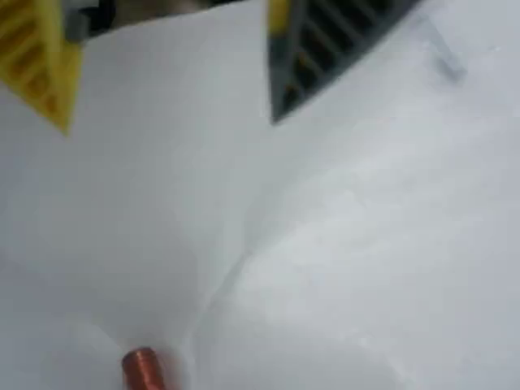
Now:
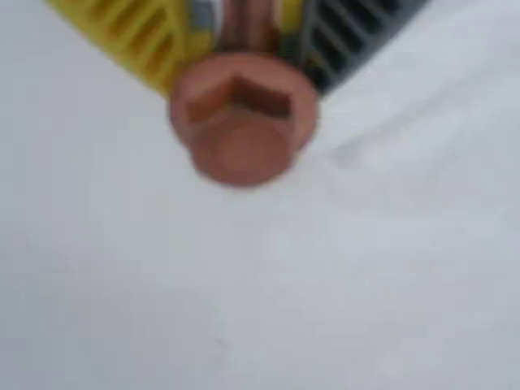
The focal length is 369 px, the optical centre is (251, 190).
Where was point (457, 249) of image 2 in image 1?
[513, 19]
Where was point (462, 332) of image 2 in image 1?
out of view
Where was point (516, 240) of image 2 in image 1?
out of view
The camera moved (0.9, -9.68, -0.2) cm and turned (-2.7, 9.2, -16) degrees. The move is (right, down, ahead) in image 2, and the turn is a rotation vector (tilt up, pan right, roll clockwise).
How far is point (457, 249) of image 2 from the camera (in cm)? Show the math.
Match in image 1: (513, 19)
Lens distortion: small
Without the rotation = (513, 19) rotated by (2.7, -9.2, 16) degrees = (471, 81)
Shift in y = 81 - 249 = -168 px
Pixels from centre = 81 - 190 = -109 px
Depth = (focal length · move down - pixels from centre · move ahead) / shift = (369 · (-9.68) - (-109) · (-0.2)) / (-168) = (-3571.92 - 21.8) / (-168) = -3593.72 / (-168) = 21.4 cm
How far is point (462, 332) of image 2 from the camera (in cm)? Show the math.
Match in image 1: out of view, so can't triangulate
Depth ≈ 23.5 cm
